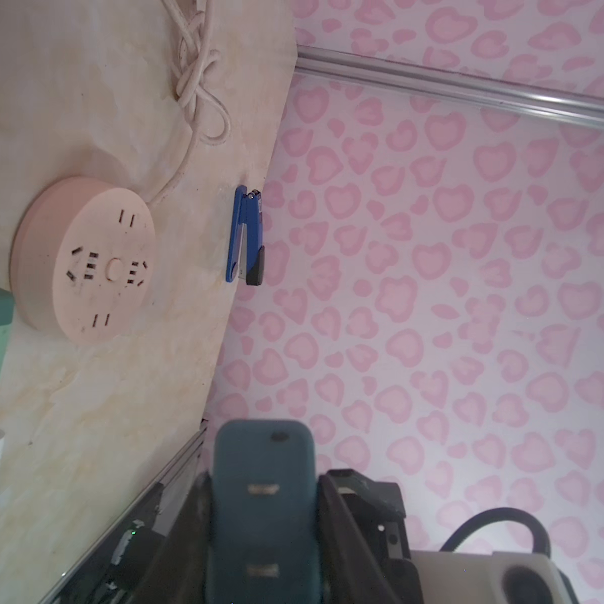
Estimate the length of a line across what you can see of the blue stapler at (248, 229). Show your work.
Physical size ≈ 13.5 cm
Endpoints: (244, 278), (253, 190)
Size in pixels = √((253 - 244)² + (278 - 190)²) = 88 px
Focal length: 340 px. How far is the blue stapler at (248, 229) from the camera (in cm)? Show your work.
Depth = focal length × physical size / size in pixels = 340 × 13.5 / 88 = 52.2 cm
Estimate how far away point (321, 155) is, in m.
0.691
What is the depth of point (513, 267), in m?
0.634
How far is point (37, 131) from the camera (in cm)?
18.0
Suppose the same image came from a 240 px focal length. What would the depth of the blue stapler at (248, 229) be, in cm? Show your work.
Depth = focal length × physical size / size in pixels = 240 × 13.5 / 88 = 36.8 cm
